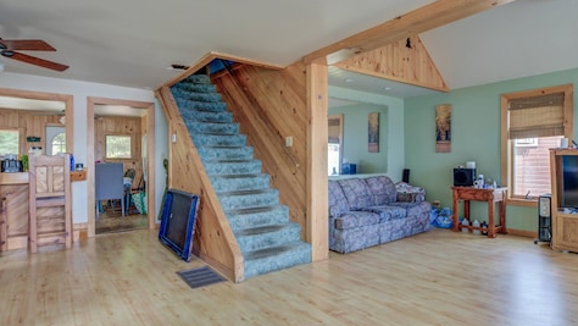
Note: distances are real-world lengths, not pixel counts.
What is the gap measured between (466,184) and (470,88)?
175cm

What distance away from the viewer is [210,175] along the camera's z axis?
4.81 meters

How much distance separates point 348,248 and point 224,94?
3.69m

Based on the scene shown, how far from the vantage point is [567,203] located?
4.51 metres

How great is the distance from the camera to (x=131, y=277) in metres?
3.67

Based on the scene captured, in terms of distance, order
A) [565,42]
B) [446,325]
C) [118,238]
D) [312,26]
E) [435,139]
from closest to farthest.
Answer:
[446,325] < [312,26] < [565,42] < [118,238] < [435,139]

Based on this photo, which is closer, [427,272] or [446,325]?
[446,325]

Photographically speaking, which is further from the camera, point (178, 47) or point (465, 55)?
point (465, 55)

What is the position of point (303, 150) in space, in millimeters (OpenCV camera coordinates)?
(180, -155, 4249)

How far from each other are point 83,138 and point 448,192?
6.40 meters

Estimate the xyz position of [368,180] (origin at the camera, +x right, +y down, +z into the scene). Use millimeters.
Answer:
(1397, 293, 5905)

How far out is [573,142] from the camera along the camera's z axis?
471 centimetres

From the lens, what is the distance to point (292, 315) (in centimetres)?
278

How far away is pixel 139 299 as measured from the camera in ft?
10.2

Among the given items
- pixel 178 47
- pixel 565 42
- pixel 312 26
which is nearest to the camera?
pixel 312 26

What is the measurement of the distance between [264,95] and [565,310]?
4135 mm

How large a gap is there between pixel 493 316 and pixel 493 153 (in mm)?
3871

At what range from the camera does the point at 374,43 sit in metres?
3.32

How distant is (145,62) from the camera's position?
14.2 ft

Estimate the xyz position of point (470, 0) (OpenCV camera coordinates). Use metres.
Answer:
(1.30, -1.16, 2.40)

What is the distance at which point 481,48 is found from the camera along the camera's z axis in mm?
5151

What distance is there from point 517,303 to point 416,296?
2.74ft
